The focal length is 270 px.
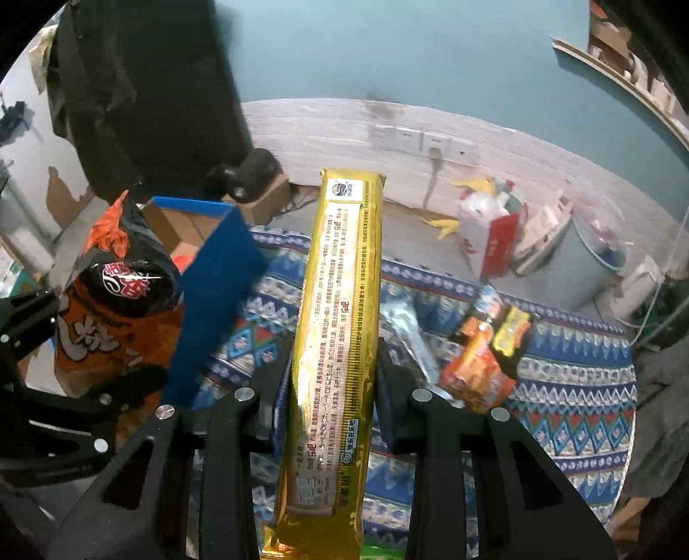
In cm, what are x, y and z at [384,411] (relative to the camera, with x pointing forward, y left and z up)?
(8.0, -1.7, -4.4)

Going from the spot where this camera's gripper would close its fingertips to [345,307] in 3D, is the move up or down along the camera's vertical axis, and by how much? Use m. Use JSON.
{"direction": "up", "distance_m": 0.025}

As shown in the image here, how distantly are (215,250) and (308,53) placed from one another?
72.8 centimetres

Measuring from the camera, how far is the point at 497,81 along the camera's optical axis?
0.45m

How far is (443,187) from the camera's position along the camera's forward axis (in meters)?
0.80

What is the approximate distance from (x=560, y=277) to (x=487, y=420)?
87.0 centimetres

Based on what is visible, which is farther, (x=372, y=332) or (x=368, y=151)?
(x=368, y=151)

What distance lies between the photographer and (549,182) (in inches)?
22.71

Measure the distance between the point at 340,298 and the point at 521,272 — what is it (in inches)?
34.20

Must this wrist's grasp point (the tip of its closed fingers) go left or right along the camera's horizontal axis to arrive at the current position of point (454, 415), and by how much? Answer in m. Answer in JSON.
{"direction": "right", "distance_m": 0.035}

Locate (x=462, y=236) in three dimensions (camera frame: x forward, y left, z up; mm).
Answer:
(701, -374, 123)

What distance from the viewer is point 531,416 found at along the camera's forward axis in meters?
0.23

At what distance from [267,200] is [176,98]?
1.696 ft

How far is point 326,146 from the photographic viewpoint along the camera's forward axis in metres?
0.87

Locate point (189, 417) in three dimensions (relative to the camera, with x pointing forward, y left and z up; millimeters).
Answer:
(68, 46, -44)

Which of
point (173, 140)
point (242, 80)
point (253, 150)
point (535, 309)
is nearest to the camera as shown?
point (535, 309)

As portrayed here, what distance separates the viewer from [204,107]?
2.263 ft

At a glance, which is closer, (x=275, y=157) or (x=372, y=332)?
(x=372, y=332)

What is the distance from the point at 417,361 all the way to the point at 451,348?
0.175 ft

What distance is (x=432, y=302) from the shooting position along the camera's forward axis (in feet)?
1.06

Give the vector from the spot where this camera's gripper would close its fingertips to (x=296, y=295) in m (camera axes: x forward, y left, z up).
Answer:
(0.214, 0.049, 0.015)

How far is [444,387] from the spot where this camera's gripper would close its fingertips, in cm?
18.7

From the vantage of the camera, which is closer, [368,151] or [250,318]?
[250,318]

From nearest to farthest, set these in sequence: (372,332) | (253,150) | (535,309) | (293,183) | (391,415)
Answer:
(391,415), (372,332), (535,309), (253,150), (293,183)

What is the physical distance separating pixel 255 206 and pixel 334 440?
93.5 cm

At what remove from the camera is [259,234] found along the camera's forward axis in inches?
16.52

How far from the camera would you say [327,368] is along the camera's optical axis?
3.77 inches
